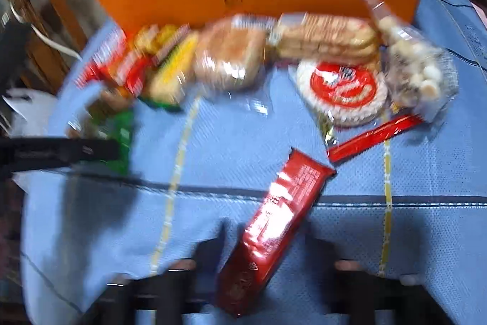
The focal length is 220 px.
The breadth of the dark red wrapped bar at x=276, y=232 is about 3 cm.
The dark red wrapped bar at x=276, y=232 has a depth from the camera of 12 cm.
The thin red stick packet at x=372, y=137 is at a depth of 13 cm.
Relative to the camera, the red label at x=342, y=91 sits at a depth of 14 cm.
